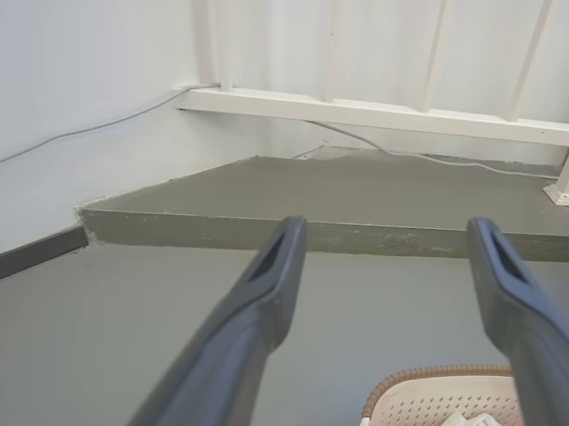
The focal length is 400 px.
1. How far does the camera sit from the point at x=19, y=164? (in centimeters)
68.3 centimeters
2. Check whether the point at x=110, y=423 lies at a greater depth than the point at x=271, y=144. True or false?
false
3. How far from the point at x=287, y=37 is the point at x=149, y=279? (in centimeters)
55.4 centimeters
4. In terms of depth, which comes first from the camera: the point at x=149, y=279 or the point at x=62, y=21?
the point at x=62, y=21
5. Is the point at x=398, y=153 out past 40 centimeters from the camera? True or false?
true
